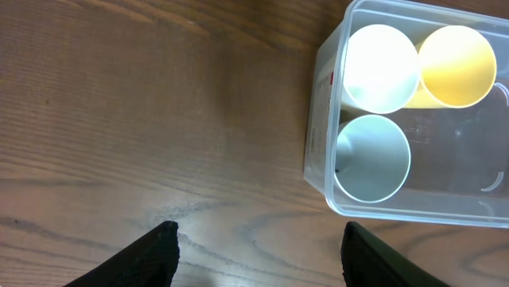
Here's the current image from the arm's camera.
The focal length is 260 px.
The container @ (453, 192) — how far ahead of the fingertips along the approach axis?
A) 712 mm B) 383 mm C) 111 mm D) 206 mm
D)
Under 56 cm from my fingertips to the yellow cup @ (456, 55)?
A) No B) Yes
B)
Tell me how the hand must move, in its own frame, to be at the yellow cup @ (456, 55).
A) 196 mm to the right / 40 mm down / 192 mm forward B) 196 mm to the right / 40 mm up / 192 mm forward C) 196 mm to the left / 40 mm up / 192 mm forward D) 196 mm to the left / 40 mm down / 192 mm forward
B)
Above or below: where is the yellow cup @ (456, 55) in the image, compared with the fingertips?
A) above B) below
A)
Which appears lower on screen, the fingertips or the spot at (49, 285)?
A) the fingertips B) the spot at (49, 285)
B)
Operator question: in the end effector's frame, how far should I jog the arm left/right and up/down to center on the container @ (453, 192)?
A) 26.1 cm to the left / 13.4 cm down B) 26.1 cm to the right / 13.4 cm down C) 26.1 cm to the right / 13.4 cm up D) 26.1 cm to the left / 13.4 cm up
B)
